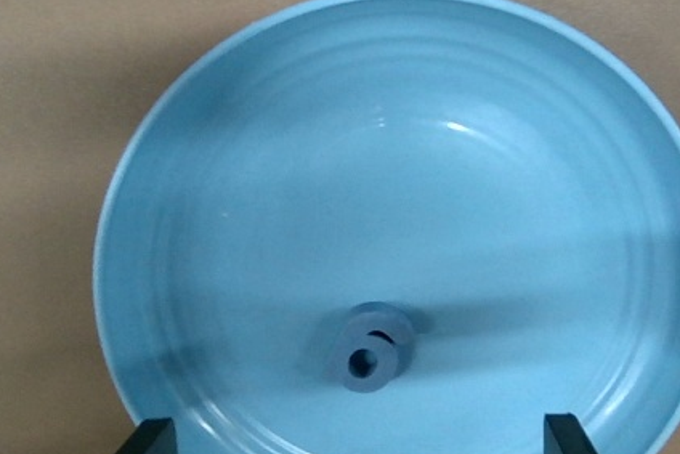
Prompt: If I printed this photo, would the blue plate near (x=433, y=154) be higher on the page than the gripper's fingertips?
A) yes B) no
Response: A

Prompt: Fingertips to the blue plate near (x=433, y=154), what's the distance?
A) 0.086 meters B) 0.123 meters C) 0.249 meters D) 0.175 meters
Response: A

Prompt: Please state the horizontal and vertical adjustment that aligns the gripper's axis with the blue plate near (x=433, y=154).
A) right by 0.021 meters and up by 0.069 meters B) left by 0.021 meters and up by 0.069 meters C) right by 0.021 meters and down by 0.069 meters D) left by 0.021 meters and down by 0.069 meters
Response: A

